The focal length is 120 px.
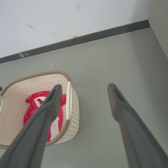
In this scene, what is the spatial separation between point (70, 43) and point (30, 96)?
35.7cm

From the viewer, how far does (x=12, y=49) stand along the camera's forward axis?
0.681m

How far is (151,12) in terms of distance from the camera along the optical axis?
1.278ft

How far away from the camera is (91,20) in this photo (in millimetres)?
523

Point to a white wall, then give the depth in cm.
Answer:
(10, 21), 51.7 cm

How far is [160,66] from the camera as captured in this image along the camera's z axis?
0.450 metres

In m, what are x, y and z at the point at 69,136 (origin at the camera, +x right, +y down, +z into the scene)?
(-0.043, 0.155, 0.338)

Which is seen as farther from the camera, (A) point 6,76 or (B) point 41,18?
(A) point 6,76

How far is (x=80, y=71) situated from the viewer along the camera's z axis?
0.549m

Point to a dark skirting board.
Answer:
(59, 45)

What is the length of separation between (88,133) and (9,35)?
632 mm

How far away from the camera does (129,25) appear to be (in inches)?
21.53

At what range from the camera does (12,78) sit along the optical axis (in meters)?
0.667

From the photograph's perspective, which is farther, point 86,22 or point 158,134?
point 86,22

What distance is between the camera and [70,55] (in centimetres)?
62.2

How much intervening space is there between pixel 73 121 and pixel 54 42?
482 millimetres

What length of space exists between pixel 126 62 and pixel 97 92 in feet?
0.599

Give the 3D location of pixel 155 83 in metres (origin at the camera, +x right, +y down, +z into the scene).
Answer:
(0.262, -0.001, 0.426)

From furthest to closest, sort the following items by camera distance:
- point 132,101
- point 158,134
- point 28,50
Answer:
point 28,50
point 132,101
point 158,134
